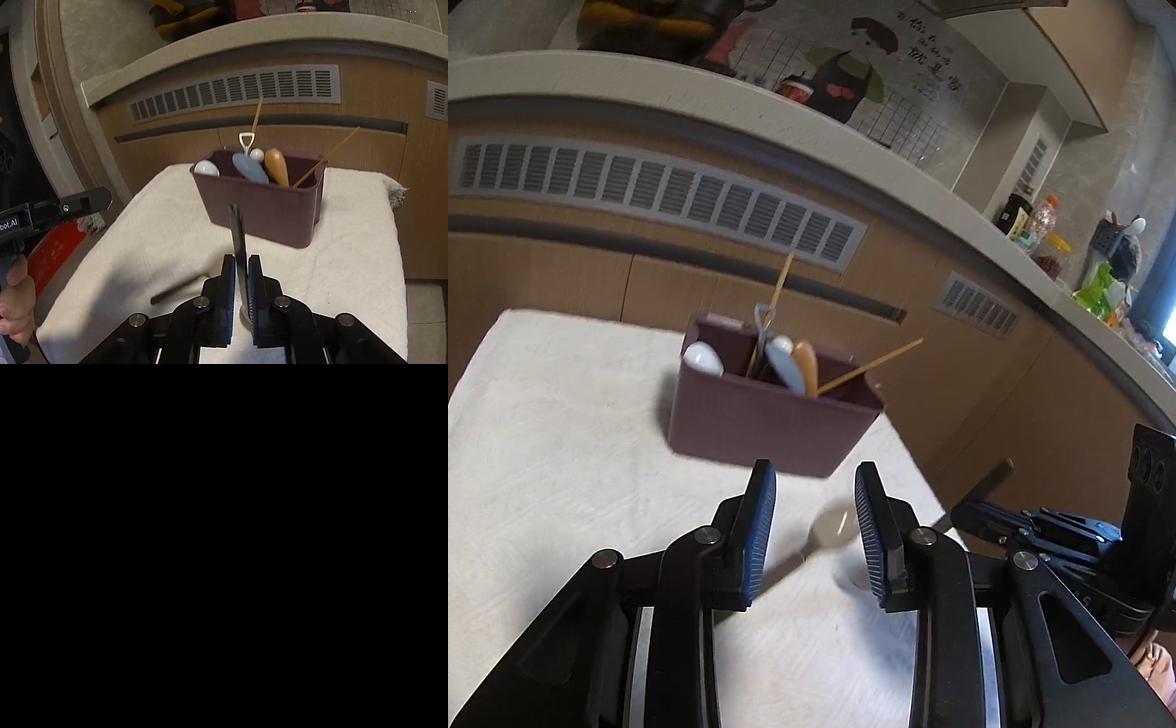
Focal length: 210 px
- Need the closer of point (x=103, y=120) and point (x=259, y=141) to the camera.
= point (x=259, y=141)
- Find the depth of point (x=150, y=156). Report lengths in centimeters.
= 67.3
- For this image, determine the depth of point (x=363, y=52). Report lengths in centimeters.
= 27.0
